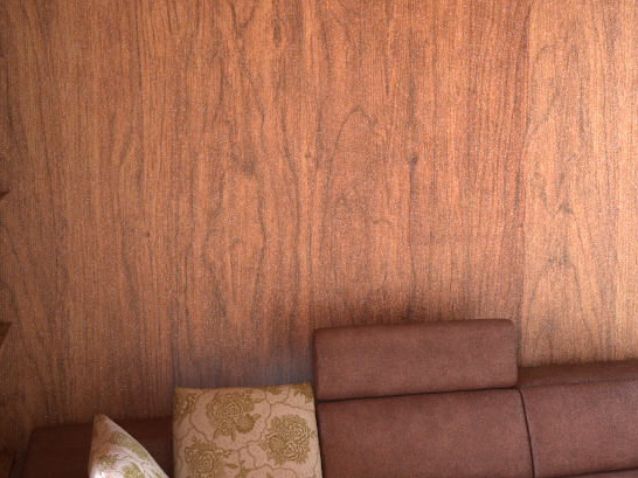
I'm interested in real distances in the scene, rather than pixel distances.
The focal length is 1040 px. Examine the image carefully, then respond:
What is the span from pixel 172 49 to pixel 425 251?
101cm

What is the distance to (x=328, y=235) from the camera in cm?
326

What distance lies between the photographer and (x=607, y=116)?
337cm

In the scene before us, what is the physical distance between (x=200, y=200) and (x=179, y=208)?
0.22 feet

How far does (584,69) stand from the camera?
10.9 feet

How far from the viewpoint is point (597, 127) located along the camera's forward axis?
3.38 meters

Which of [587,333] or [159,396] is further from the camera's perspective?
[587,333]

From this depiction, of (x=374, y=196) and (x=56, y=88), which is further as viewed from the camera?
(x=374, y=196)

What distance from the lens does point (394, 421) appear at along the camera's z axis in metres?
3.06

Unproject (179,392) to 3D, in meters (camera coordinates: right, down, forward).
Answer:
(-0.39, 0.43, 3.02)

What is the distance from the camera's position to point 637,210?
344cm

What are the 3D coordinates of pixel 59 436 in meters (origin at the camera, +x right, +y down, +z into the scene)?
(-0.73, 0.56, 3.07)

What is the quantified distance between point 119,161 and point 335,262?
2.36 feet

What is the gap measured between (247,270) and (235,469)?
2.05 feet

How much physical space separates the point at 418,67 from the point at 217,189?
73 cm

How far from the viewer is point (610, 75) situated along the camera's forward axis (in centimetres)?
336

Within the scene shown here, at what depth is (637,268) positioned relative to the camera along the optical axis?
11.4ft

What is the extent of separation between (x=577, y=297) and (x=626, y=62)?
81 centimetres

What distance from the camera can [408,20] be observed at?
10.5ft

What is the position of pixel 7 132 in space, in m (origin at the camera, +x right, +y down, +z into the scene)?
(-0.88, -0.30, 3.05)

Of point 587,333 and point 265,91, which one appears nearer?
point 265,91
